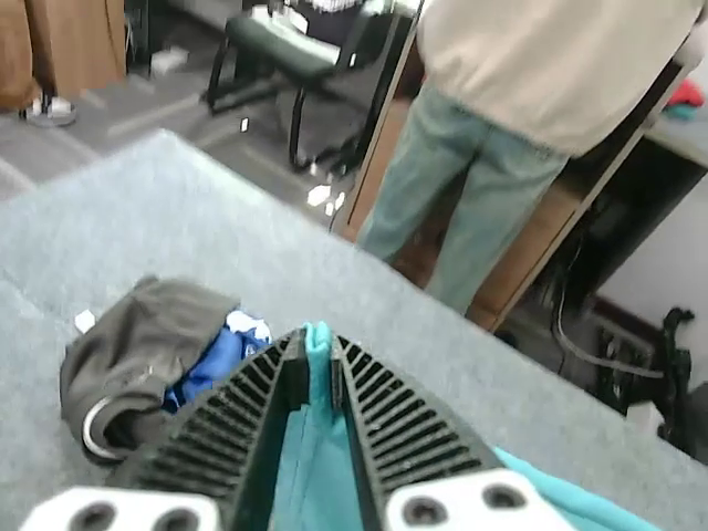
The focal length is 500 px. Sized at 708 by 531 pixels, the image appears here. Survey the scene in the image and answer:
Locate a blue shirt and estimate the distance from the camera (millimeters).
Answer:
(209,358), 416 millimeters

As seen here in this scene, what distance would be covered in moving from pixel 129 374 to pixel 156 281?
0.365 ft

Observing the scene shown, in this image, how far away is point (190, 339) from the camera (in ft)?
1.374

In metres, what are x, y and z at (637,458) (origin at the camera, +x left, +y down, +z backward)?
(-0.327, 0.219, -0.559)

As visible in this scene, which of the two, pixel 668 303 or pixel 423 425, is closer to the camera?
pixel 423 425

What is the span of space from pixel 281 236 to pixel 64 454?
1.120ft

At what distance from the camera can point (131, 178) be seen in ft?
2.090

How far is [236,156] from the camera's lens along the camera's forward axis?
6.839 feet

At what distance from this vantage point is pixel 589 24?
79.3 centimetres

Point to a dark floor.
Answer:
[122, 105]

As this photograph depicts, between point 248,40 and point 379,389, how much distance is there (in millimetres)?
2013

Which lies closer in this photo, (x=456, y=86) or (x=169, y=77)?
(x=456, y=86)

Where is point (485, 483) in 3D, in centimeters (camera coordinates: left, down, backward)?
(-2.1, 3.3, -7.5)

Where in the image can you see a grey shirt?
[138, 333]

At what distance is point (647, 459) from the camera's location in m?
0.562

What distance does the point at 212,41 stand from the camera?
263.4 centimetres

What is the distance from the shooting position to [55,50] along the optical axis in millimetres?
1878

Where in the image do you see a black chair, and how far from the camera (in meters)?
[290,51], 1.846 meters

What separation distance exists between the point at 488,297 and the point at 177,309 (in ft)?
3.729

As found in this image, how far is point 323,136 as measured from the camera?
2.341 m

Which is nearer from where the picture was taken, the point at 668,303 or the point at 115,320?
the point at 115,320
